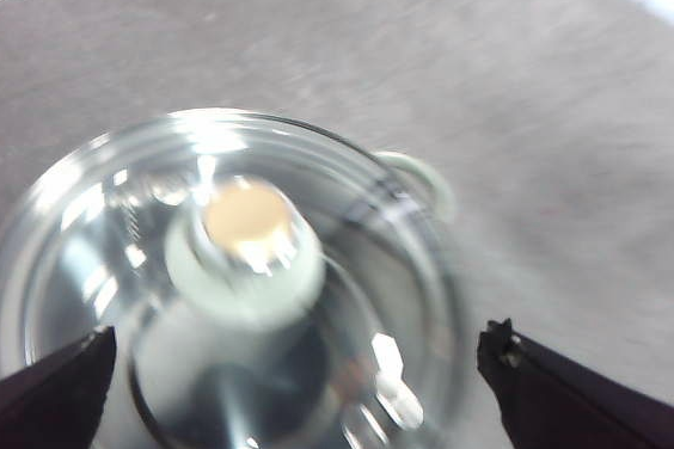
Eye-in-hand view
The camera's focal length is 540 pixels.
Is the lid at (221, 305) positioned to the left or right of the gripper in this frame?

left

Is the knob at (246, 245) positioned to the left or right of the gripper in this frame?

left

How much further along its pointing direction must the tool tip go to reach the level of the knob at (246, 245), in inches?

3.8

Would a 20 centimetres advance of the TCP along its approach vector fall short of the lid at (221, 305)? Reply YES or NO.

NO.

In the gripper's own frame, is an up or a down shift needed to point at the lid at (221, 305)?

down

